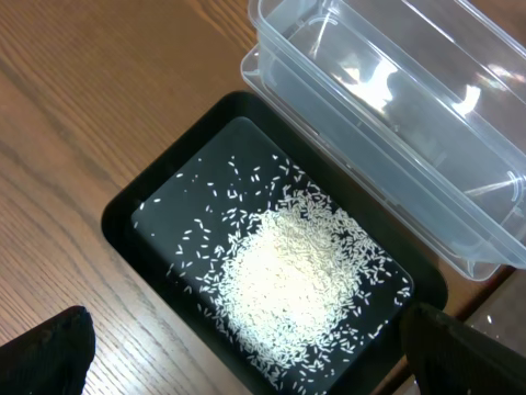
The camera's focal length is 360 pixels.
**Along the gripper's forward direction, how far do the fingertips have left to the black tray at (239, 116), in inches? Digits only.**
11.4

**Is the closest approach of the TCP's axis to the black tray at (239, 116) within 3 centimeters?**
yep

